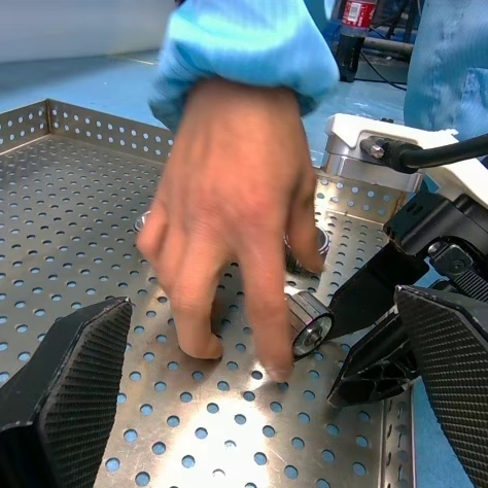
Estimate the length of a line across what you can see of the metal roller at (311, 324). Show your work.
Actual span ≈ 3.6 cm
Edges: (307, 291), (315, 348)
Apparent span = √((315 − 307)² + (348 − 291)²) = 58 px
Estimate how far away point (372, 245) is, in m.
0.34
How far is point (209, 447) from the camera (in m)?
0.20
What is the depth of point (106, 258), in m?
0.31
